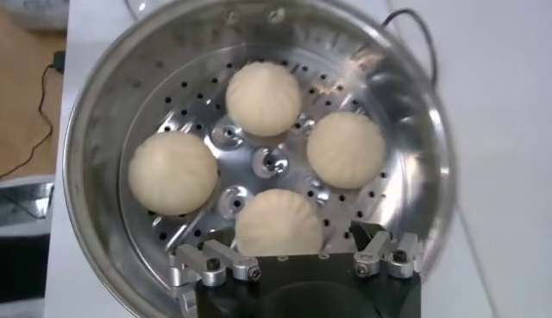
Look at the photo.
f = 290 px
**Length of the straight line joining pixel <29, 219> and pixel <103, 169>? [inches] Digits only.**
36.5

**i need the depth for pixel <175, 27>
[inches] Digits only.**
10.3

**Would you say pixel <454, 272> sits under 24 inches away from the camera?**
yep

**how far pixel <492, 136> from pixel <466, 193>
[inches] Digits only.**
5.1

